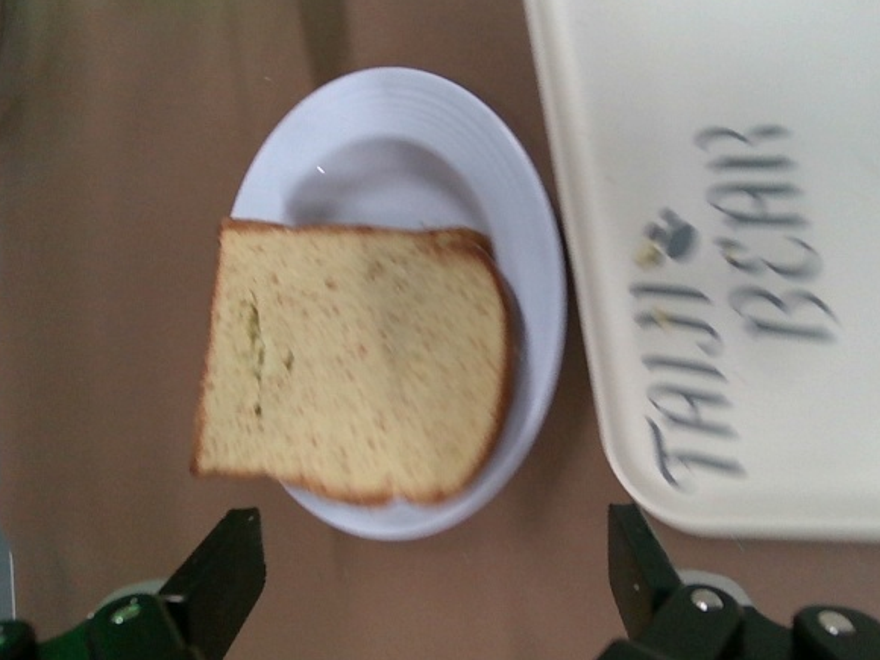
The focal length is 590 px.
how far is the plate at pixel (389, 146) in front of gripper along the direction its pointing 138 mm.
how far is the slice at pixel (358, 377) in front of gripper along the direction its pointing 80 mm.
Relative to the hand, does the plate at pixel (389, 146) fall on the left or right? Left.
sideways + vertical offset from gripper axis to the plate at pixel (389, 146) Left by 30 mm / up by 120 mm.
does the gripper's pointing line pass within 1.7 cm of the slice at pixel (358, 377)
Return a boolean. False
